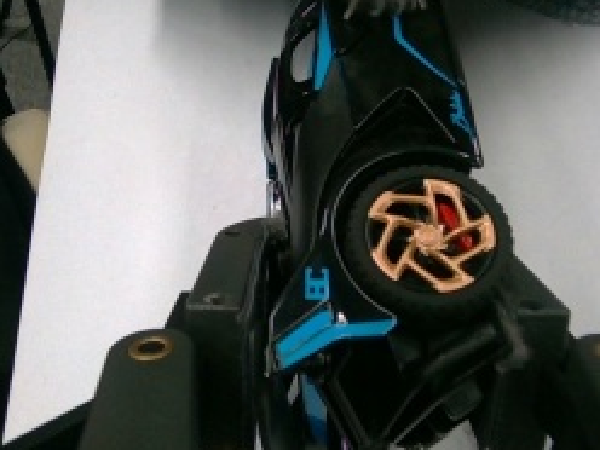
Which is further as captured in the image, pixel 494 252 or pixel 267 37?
pixel 267 37

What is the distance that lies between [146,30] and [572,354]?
17.5 cm

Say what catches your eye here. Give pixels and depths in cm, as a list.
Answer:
- toy car (381, 175): 6.8 cm

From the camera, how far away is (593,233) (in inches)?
5.49

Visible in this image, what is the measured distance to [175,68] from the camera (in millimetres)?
178

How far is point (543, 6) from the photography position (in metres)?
0.181

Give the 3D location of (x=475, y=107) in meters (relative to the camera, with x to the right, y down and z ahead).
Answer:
(0.054, -0.037, 0.163)

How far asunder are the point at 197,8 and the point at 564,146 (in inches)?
5.29

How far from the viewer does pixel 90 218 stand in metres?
0.150

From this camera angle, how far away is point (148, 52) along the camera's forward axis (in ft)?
0.599

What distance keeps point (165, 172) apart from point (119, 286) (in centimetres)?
3.7

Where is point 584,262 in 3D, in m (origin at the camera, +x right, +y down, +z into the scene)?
(0.074, 0.010, 0.136)

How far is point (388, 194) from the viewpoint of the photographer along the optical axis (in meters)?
0.063

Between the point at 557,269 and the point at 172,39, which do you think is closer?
the point at 557,269

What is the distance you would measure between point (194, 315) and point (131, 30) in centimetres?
15.3

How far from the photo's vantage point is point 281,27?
0.604ft

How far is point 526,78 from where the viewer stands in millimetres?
168

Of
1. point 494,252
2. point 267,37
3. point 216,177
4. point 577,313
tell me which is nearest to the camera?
point 494,252
